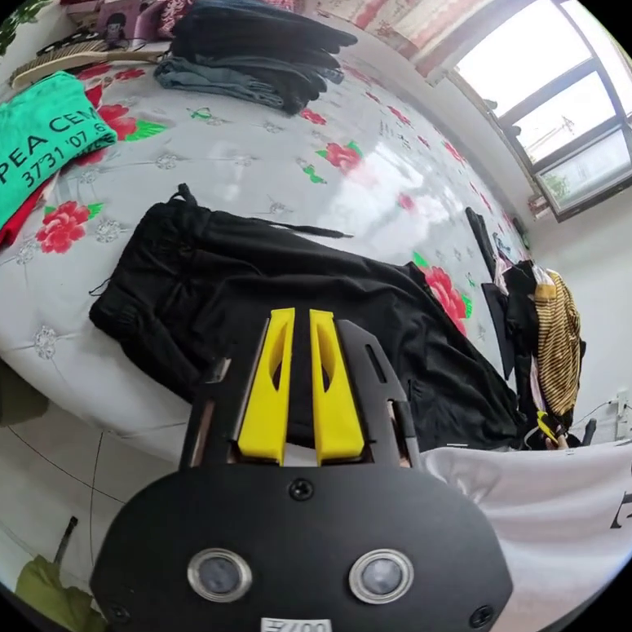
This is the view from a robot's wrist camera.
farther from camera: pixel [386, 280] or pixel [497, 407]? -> pixel [497, 407]
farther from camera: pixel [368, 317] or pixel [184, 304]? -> pixel [368, 317]
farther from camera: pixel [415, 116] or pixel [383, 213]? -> pixel [415, 116]
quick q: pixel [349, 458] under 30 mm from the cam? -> no
